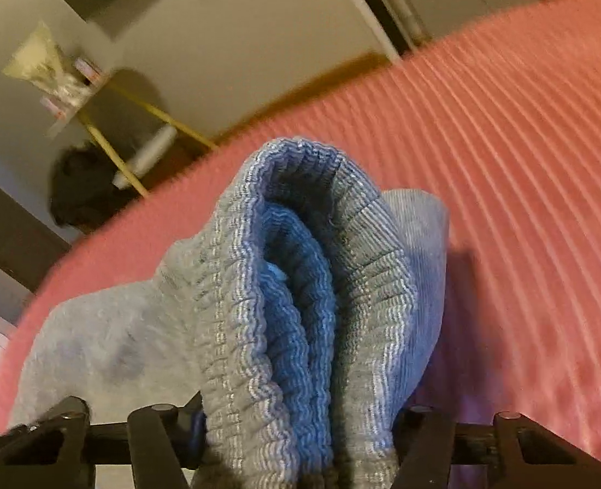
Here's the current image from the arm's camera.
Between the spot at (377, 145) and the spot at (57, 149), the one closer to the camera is the spot at (377, 145).
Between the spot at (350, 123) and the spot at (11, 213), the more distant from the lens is the spot at (11, 213).
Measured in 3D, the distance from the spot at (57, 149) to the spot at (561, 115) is 263 centimetres.
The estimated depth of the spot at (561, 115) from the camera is 28 centimetres.
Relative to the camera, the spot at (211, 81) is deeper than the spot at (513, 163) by 166 centimetres.
